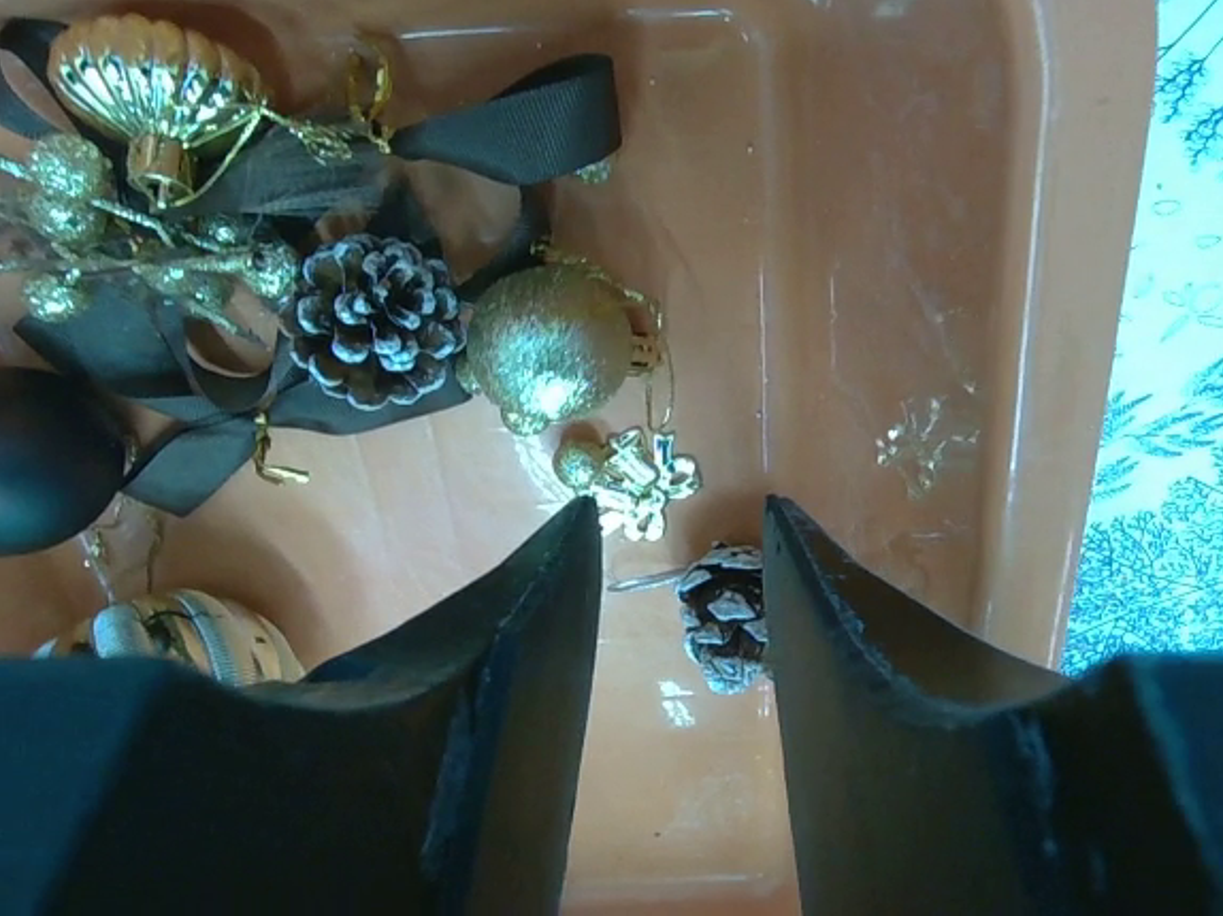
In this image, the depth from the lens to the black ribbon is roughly 6.8 inches.
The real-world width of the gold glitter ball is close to 1.5 inches.
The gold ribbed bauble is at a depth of 6.5 inches.
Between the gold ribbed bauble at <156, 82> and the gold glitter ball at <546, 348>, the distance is 3.7 inches.
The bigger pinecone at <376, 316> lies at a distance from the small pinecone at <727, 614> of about 4.8 inches.
